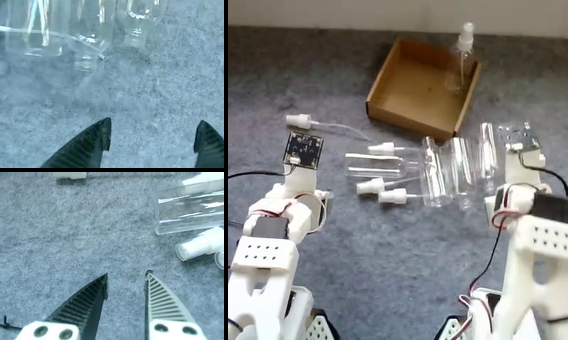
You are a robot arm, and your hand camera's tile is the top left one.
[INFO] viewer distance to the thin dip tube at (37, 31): 20 cm
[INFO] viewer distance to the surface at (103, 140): 12 cm
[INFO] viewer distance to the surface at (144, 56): 20 cm
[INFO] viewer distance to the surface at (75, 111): 20 cm
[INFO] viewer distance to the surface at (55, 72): 20 cm
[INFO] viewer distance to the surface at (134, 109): 20 cm
